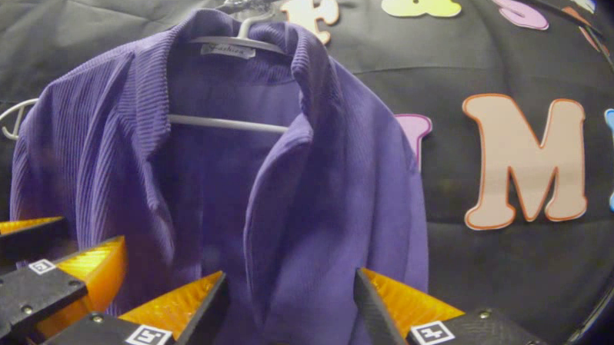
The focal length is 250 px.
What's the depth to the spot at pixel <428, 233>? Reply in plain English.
In camera coordinates, the spot at pixel <428, 233> has a depth of 17.1 in.

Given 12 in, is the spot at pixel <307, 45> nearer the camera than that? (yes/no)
Yes.

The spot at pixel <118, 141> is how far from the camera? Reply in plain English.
The camera is separated from the spot at pixel <118, 141> by 5.7 in.

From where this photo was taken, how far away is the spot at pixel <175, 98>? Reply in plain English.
From the viewpoint of this photo, the spot at pixel <175, 98> is 7.1 in away.

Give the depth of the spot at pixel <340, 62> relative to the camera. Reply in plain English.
The range from the camera to the spot at pixel <340, 62> is 22.5 in.

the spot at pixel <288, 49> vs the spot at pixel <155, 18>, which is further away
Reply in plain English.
For the spot at pixel <288, 49> versus the spot at pixel <155, 18>, the deeper object is the spot at pixel <155, 18>.

